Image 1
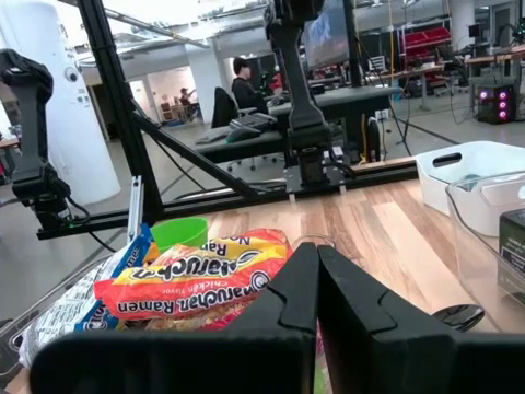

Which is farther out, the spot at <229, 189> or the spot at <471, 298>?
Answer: The spot at <229, 189>.
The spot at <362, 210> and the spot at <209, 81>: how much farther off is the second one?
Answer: 4.522 meters.
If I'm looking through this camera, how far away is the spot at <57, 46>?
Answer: 3.595 meters.
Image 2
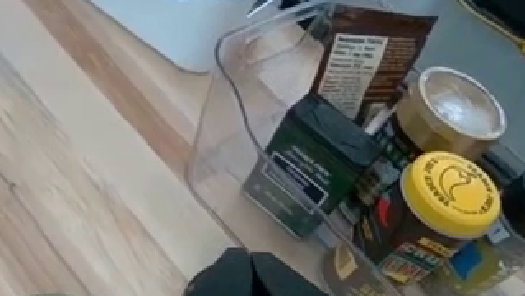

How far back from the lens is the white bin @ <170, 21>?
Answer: 0.405 meters.
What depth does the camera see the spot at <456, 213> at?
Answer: 0.273 meters.
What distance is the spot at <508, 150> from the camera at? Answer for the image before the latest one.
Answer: 0.546 meters.
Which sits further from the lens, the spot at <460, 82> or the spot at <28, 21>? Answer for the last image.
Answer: The spot at <28, 21>.
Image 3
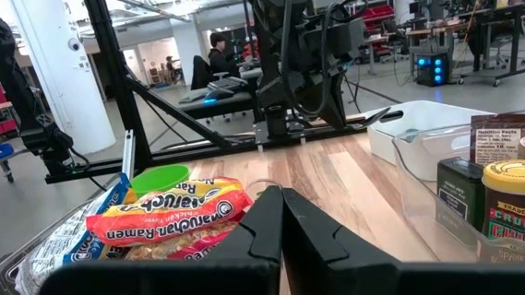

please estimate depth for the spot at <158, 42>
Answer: 4.900 meters.
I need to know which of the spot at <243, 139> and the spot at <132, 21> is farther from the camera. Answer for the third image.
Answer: The spot at <132, 21>.
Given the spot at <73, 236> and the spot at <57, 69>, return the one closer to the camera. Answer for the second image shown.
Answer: The spot at <73, 236>.
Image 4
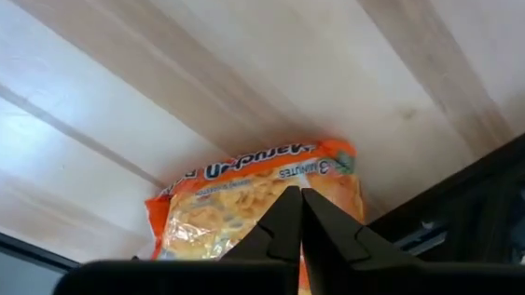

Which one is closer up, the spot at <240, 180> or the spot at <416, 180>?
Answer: The spot at <240, 180>.
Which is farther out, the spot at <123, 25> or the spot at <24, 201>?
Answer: The spot at <24, 201>.
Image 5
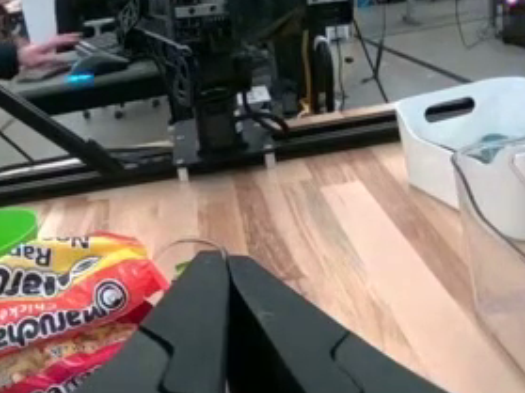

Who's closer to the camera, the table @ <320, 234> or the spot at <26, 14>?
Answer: The table @ <320, 234>.
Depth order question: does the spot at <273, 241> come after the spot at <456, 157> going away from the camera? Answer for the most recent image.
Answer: Yep.
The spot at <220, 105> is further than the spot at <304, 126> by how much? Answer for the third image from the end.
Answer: 0.448 meters.
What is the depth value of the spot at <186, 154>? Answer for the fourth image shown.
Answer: 0.154 meters.
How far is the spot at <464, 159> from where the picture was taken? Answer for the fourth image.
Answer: 0.157 meters.
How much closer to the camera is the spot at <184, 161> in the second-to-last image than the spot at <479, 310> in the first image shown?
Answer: 0.152 meters.
